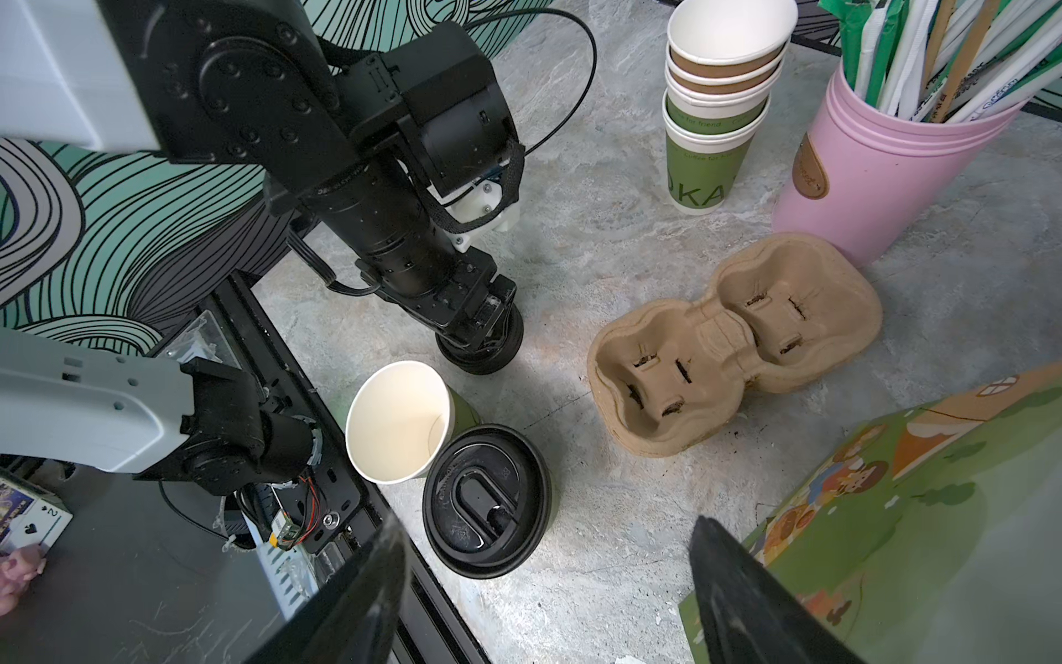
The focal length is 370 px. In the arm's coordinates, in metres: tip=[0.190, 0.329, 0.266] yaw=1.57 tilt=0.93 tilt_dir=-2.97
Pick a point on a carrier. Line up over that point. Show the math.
Carrier: at (730, 345)
Going straight down, the gripper lands at: (609, 522)
Gap right in the image ≈ 0.105 m
Gap up in the image ≈ 0.113 m
Image right, in the arm's axes = (cos(yaw), sin(yaw)) = (cos(1.57), sin(1.57)) = (0.001, 1.000)
Image up, in the arm's axes = (-sin(yaw), cos(yaw)) = (-1.000, 0.001)
Move = gap right × image right + gap up × image up = 0.105 × (0.001, 1.000) + 0.113 × (-1.000, 0.001) = (-0.113, 0.105) m
New position = tip + move = (0.190, 0.329) + (-0.113, 0.105) = (0.077, 0.434) m
Distance to move = √((-0.113)² + 0.105²) = 0.154 m
Lined up to begin with (within 0.02 m)? 0.154 ≥ 0.02, so no
